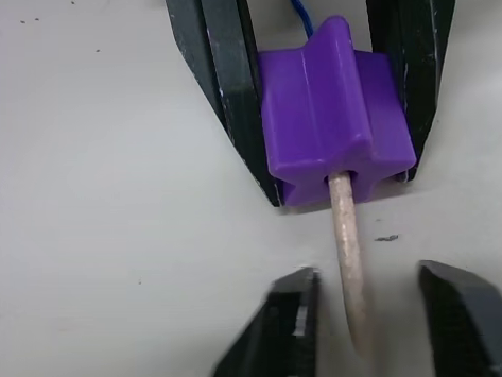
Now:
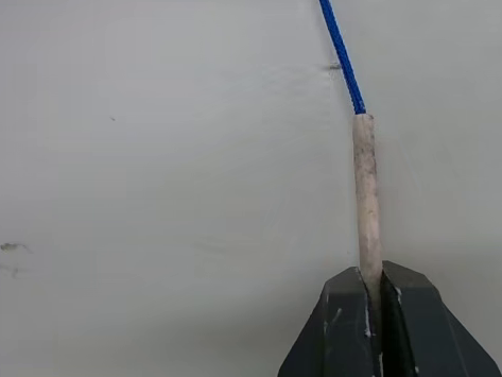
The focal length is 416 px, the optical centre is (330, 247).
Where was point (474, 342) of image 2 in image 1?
on the gripper
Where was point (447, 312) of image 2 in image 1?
on the gripper
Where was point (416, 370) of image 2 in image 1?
on the gripper
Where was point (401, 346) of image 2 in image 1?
on the gripper
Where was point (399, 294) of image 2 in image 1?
on the gripper
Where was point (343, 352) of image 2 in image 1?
on the gripper
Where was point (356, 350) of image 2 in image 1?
on the gripper
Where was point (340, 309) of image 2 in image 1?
on the gripper
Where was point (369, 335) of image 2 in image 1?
on the gripper
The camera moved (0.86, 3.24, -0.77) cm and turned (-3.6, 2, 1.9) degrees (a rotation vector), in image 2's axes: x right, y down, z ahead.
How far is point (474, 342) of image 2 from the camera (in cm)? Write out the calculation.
Match in image 1: it moves with the camera, so can't triangulate
Depth by eye ≈ 7.0 cm
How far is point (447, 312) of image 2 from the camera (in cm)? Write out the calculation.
Match in image 1: it moves with the camera, so can't triangulate
Depth by eye ≈ 7.3 cm
